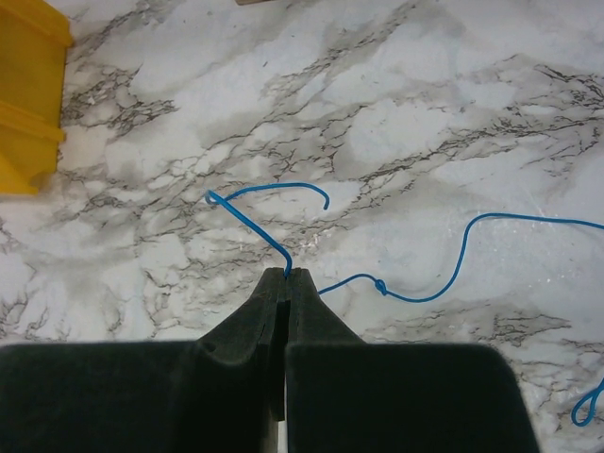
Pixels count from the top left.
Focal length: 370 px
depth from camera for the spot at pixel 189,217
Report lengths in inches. Looks like 11.2 inches.
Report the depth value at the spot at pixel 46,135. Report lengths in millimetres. Around 311 millimetres.
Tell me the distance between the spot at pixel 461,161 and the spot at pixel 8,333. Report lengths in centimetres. Just about 40.0 centimetres.
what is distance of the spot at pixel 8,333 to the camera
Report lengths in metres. Roughly 0.327 metres from the viewpoint.
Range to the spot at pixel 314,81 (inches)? 10.5 inches from the camera.
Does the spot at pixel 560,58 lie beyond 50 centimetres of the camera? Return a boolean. false
